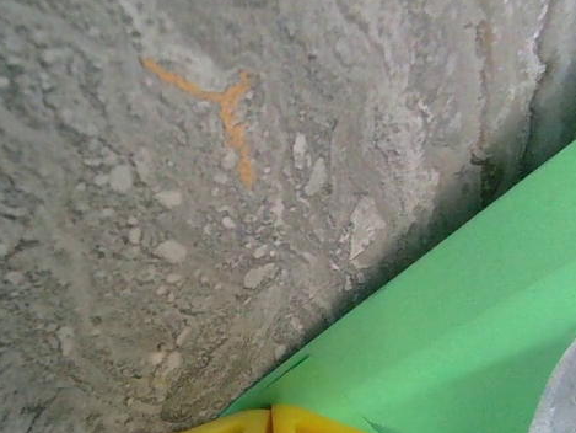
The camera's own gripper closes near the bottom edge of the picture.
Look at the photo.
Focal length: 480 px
Within 0.05 m, is the end effector aimed at the green paper sheet at (x=380, y=367)?
[A] No
[B] Yes
Answer: B
